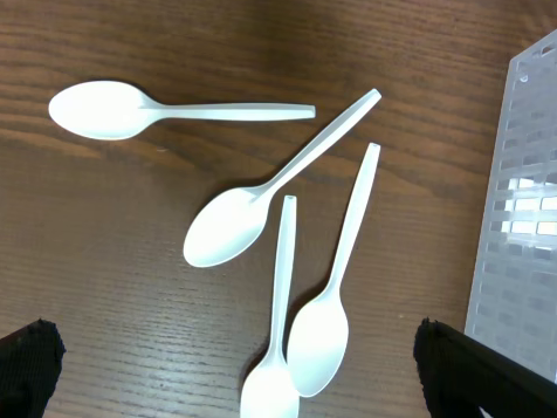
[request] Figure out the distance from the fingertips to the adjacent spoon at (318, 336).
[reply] 0.168m
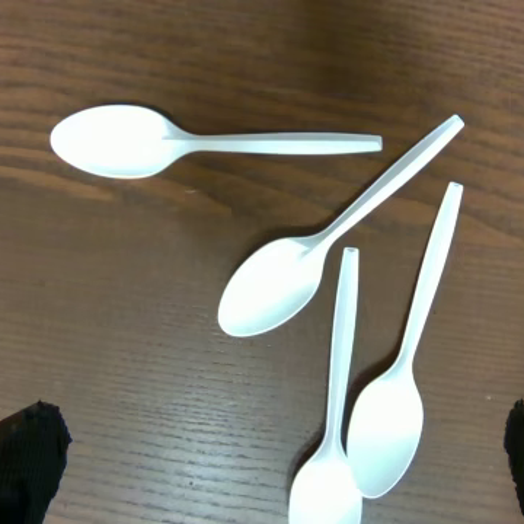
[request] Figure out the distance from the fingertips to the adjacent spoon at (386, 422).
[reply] 0.168m
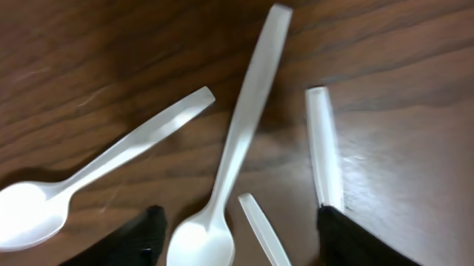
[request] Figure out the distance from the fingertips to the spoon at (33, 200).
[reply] 0.124m
